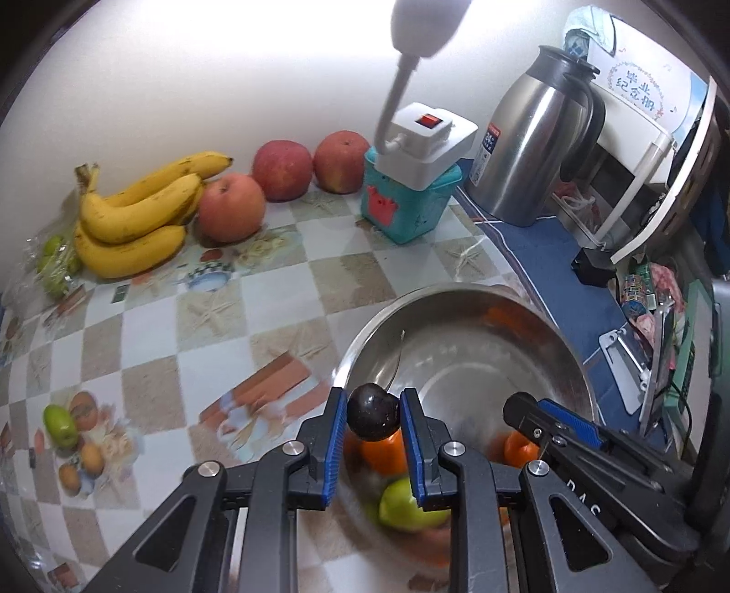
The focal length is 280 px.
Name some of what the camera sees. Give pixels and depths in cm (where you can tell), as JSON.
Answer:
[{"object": "small green fruit", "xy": [59, 425]}, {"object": "steel jug", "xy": [534, 146], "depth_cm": 25.6}, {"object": "dark cherry", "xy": [373, 412], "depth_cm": 11.8}, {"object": "steel bowl", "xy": [461, 292], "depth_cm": 22.8}, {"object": "bananas", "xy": [132, 215]}, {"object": "teal box", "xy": [404, 205], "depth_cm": 24.3}]

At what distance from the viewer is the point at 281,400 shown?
0.193 m

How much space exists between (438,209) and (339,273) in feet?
0.414

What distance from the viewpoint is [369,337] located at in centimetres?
19.3

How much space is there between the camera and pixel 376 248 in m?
0.280

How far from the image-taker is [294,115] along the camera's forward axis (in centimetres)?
28.3

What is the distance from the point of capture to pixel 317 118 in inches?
11.68

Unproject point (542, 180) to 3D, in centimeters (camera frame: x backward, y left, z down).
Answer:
(-29.3, -23.4, -19.1)

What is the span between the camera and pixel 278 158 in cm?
26.0

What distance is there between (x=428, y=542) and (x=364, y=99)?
48.4 centimetres

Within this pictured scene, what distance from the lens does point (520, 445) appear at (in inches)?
6.81

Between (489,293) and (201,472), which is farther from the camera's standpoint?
(489,293)

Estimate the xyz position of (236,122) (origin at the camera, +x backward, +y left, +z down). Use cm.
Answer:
(-25.8, 16.8, -25.0)

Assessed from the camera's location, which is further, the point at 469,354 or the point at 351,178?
the point at 351,178

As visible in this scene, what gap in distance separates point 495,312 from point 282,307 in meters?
0.188

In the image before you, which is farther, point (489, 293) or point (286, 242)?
point (286, 242)

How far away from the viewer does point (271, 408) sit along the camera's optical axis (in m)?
0.189

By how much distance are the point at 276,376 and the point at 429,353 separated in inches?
4.84
